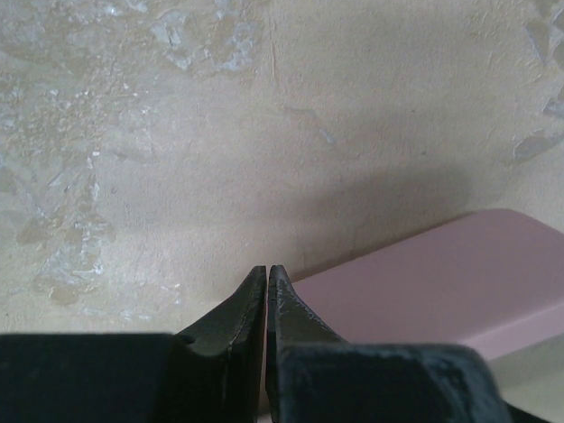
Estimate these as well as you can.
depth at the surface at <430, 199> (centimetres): 19
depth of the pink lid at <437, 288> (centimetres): 16
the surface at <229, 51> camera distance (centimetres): 16
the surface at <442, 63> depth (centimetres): 17
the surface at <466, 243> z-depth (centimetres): 17
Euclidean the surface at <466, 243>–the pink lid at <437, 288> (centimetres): 3
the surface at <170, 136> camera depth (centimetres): 17
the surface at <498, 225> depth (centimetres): 18
